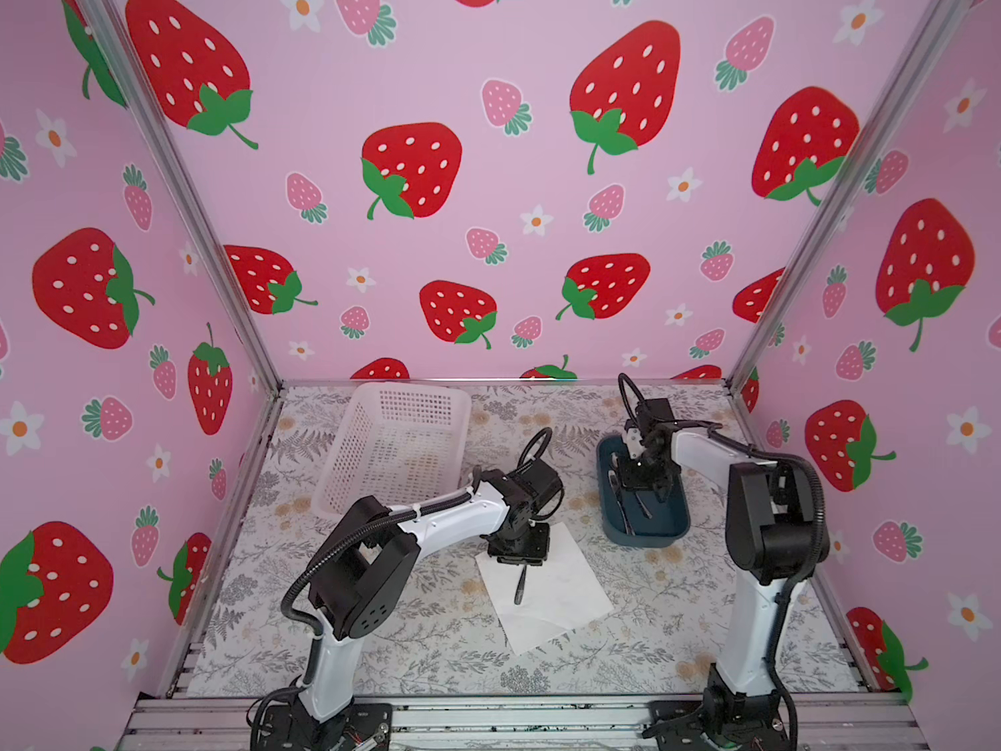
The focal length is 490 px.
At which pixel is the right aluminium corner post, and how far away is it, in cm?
(802, 289), 103.9 cm
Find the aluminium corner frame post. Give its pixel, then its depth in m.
(229, 257), 1.008 m
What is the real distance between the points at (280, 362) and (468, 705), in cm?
90.2
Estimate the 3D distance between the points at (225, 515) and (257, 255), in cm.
56.0
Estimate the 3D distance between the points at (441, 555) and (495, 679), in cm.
24.0
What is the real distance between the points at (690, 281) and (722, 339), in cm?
20.7
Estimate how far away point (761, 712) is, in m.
0.657
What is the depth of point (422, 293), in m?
1.095
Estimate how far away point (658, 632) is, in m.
0.853
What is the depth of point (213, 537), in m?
1.011
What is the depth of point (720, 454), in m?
0.654
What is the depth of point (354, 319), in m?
1.146
